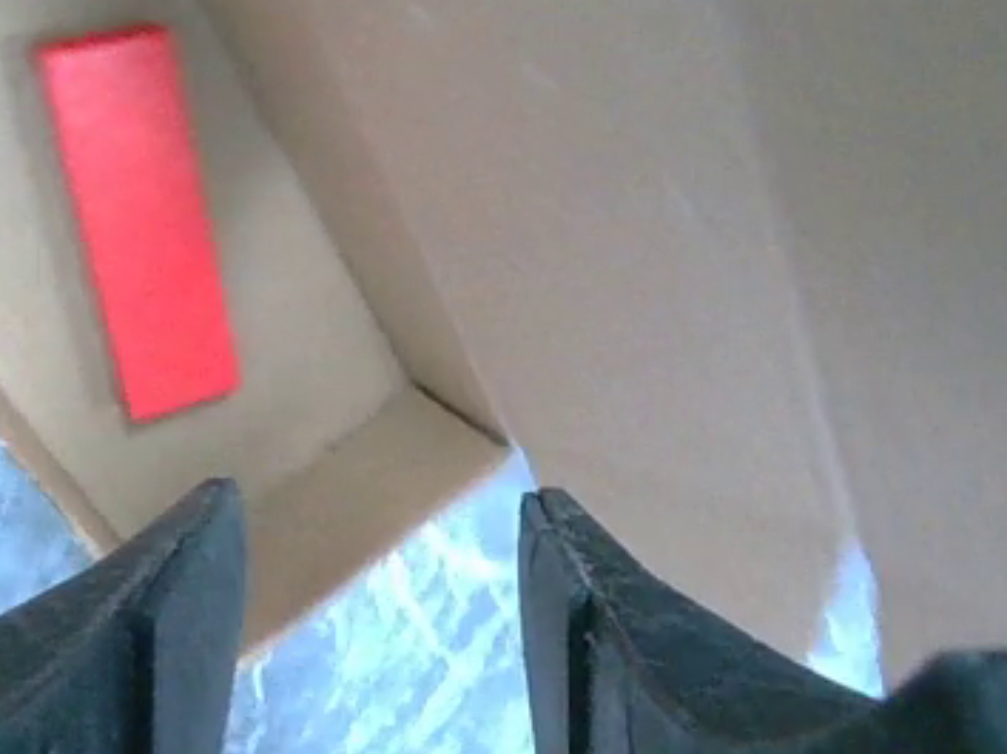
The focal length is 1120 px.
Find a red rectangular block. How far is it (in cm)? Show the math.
Location: (109, 81)
Opposite edges: (101, 34), (193, 401)
Size in pixels = √((193 - 101)² + (401 - 34)²) = 378 px
Actual size ≈ 8.7 cm
Distance = focal length × actual size / size in pixels = 1120 × 8.7 / 378 = 25.8 cm
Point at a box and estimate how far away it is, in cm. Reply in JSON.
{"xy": [621, 38], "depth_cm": 15.8}
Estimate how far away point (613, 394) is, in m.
0.23
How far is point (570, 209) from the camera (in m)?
0.20
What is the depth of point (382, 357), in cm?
30.5
